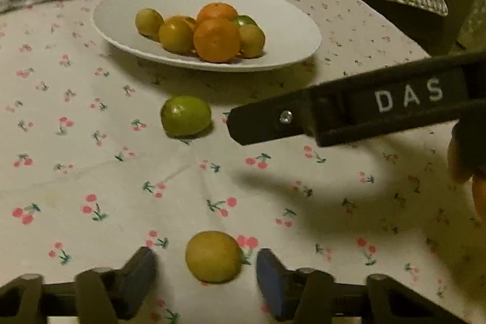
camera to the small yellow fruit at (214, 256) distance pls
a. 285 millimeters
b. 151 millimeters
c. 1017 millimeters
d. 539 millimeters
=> b
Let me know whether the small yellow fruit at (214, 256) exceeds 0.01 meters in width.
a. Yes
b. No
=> a
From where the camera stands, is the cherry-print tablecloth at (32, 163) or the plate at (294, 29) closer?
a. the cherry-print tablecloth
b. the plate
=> a
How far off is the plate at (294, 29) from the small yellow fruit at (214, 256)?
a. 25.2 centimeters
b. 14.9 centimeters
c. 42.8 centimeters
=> a
